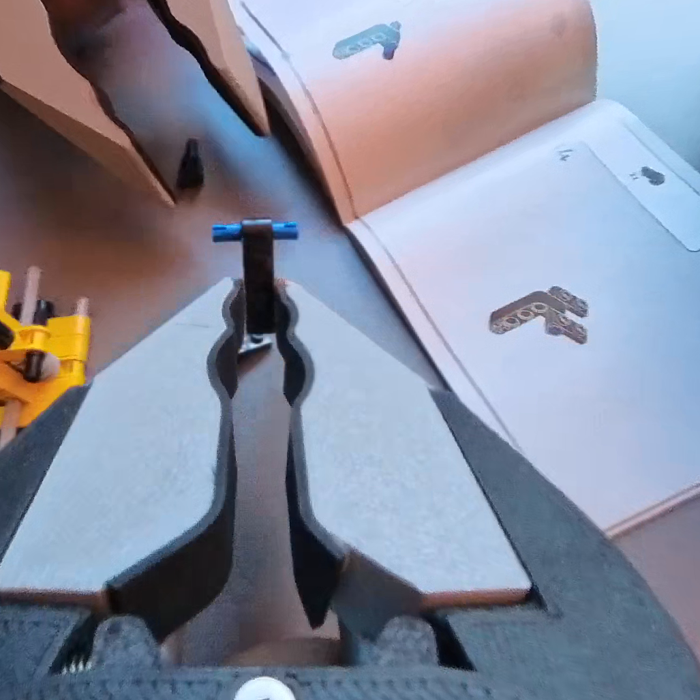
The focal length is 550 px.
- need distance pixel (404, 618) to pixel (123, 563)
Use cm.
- approximately 3.4 cm
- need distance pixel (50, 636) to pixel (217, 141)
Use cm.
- approximately 20.3 cm
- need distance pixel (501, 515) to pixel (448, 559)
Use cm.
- approximately 1.1 cm
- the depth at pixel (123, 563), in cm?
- approximately 6.4 cm
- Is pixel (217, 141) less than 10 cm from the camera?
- no
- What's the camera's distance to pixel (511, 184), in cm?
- approximately 19.5 cm
